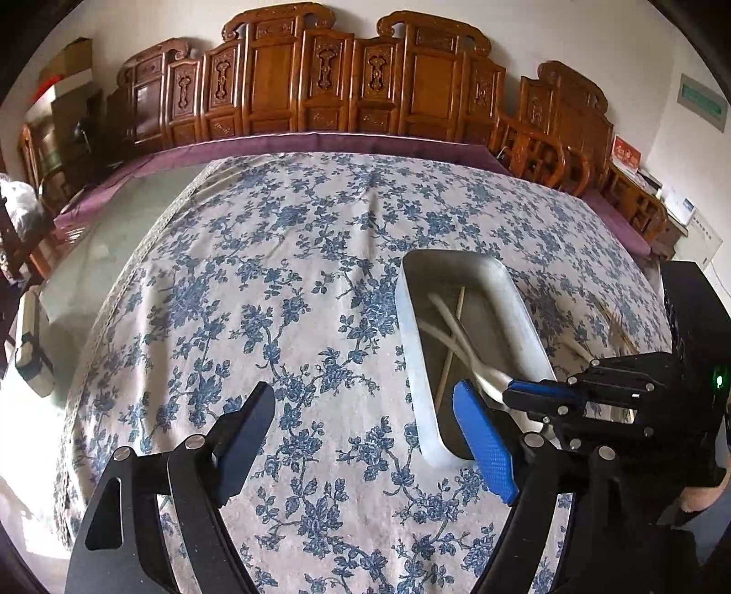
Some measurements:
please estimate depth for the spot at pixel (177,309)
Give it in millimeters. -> Approx. 273 mm
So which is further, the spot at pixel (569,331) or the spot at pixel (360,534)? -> The spot at pixel (569,331)
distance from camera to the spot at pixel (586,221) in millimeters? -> Approx. 533 mm
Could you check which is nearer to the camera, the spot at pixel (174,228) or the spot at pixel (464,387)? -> The spot at pixel (464,387)
